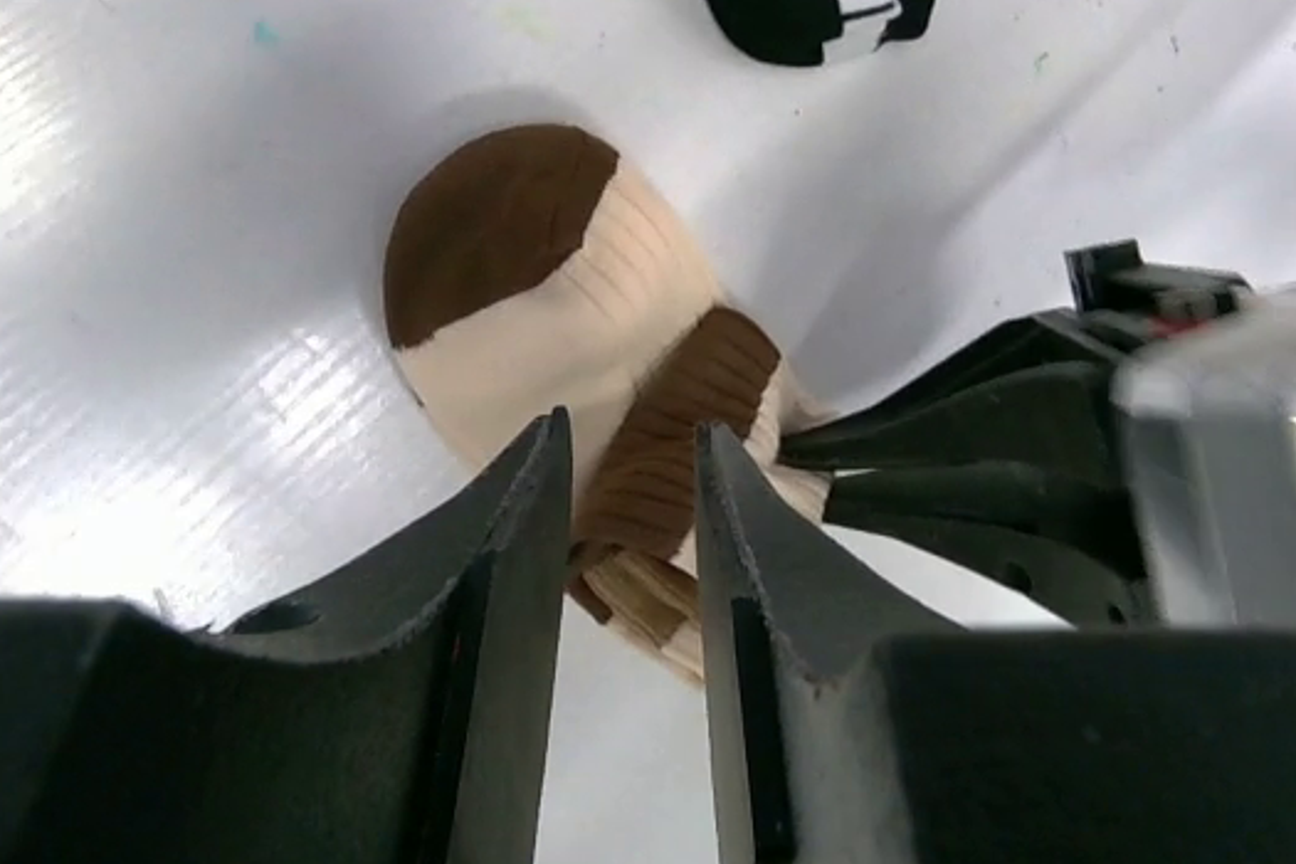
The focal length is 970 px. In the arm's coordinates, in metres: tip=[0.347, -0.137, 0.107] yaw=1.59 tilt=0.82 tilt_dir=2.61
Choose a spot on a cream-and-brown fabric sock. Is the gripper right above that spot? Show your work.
Cream-and-brown fabric sock: pixel (544, 280)
Where the gripper would land: (464, 331)
Gap right in the image ≈ 0.018 m
Gap up in the image ≈ 0.011 m
Image right, in the arm's axes = (cos(yaw), sin(yaw)) = (cos(1.59), sin(1.59)) = (-0.019, 1.000)
Image up, in the arm's axes = (-sin(yaw), cos(yaw)) = (-1.000, -0.019)
Move = gap right * image right + gap up * image up = 0.018 * (-0.019, 1.000) + 0.011 * (-1.000, -0.019) = (-0.011, 0.018) m
Goal = tip + move = (0.347, -0.137) + (-0.011, 0.018) = (0.336, -0.119) m
Distance to move = sqrt((-0.011)^2 + 0.018^2) = 0.021 m
Lined up (within 0.02 m)? 0.021 >= 0.02, so no
